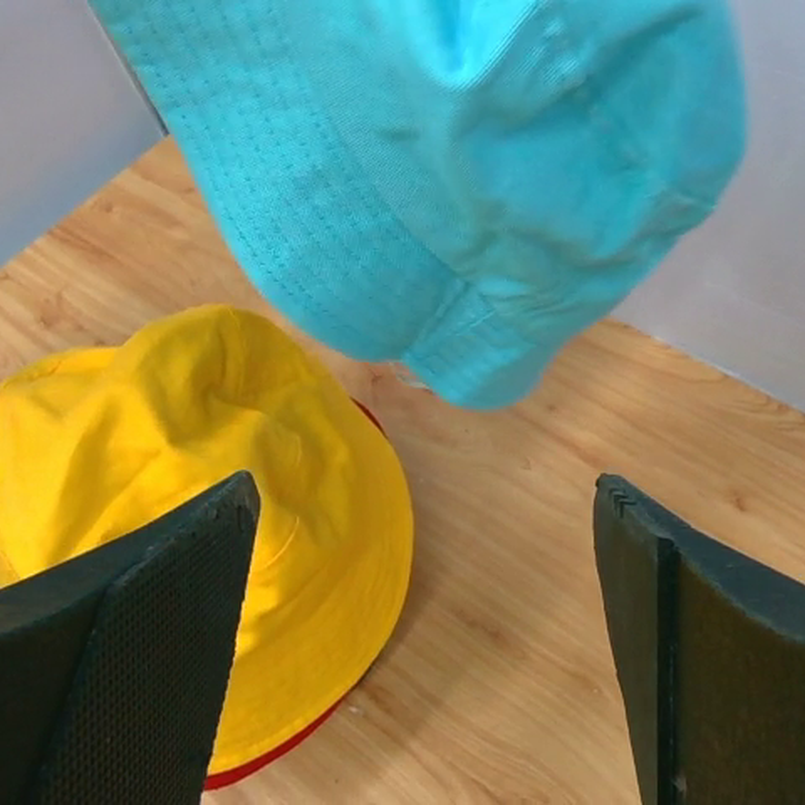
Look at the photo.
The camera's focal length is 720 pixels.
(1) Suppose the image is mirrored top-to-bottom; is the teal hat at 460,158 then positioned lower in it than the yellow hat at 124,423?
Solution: yes
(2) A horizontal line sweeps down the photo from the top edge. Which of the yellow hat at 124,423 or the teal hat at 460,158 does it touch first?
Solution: the teal hat
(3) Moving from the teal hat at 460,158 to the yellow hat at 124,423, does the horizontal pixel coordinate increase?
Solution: no
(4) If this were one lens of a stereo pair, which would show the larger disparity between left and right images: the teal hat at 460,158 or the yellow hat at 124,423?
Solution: the teal hat
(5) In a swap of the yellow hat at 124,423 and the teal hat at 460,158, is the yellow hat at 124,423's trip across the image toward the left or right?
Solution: right
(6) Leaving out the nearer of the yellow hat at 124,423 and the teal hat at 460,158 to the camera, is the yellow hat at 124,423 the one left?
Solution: yes
